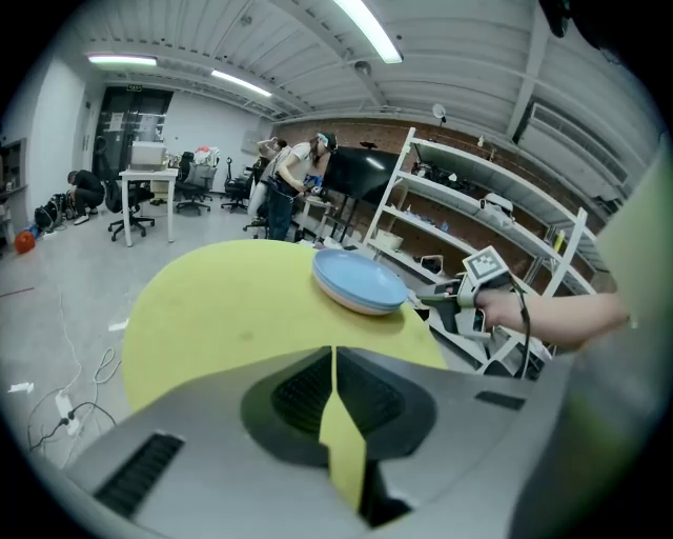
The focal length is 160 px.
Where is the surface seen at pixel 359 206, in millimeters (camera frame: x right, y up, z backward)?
(433, 1045, -2559)

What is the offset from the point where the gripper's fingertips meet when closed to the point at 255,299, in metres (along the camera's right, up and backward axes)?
(-0.141, 0.001, -0.141)

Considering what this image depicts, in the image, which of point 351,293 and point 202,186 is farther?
point 202,186

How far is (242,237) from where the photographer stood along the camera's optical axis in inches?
81.58

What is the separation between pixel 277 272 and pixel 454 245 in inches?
86.70

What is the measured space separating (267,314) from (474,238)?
2.347 meters

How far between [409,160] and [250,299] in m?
2.641

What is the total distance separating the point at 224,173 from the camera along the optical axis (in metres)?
3.627

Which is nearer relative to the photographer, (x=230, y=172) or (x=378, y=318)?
(x=378, y=318)

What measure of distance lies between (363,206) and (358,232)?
0.431 meters

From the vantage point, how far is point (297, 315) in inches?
10.24

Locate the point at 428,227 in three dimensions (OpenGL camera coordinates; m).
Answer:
(0.947, 0.407, -1.418)

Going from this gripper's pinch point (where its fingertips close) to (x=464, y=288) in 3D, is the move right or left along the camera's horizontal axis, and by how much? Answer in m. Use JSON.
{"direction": "right", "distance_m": 0.217}

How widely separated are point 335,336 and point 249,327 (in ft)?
0.441

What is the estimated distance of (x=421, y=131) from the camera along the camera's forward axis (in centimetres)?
172.5

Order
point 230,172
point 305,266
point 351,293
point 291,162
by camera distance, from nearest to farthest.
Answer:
1. point 351,293
2. point 305,266
3. point 291,162
4. point 230,172

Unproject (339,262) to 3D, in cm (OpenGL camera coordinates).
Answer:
(1.7, 1.8, -46.4)

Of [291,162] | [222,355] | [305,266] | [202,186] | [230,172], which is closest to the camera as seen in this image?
[222,355]

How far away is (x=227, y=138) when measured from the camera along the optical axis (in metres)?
3.164

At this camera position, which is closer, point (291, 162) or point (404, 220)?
point (291, 162)

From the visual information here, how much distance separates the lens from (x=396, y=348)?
0.269 metres

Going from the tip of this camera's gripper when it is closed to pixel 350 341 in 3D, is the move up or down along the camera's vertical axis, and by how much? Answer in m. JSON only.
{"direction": "down", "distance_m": 0.069}

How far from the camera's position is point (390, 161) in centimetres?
169.3

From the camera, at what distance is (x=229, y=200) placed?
140.29 inches

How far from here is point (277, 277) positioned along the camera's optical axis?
1.078 feet

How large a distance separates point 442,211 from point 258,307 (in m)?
2.342

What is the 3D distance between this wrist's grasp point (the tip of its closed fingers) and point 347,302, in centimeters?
19.3
